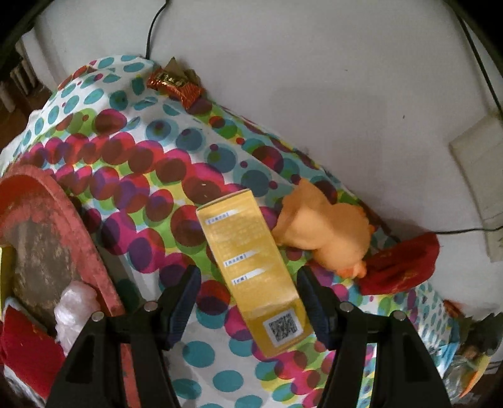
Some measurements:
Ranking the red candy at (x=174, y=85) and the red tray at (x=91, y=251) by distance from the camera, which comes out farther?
Depth comparison of the red candy at (x=174, y=85) and the red tray at (x=91, y=251): the farther is the red candy.
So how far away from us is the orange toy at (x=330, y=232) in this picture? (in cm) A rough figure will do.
The orange toy at (x=330, y=232) has a depth from the camera of 11 cm.
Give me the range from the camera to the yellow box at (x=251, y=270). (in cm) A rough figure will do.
The depth at the yellow box at (x=251, y=270) is 9 cm.
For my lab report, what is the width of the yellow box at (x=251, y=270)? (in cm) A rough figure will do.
A grasp on the yellow box at (x=251, y=270) requires a jaw opening of about 3 cm.
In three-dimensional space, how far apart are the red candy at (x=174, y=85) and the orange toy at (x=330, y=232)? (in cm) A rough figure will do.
From the red candy at (x=174, y=85) to the orange toy at (x=330, y=232) it is 19 cm.
